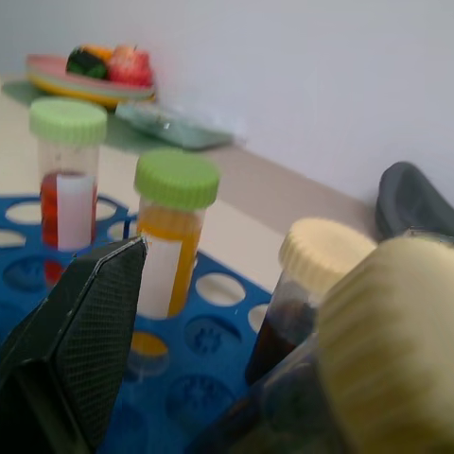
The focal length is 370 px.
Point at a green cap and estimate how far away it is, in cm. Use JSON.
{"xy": [174, 179], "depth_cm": 14.9}
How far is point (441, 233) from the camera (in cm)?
44.0
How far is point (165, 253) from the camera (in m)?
0.16
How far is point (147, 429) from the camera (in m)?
0.13
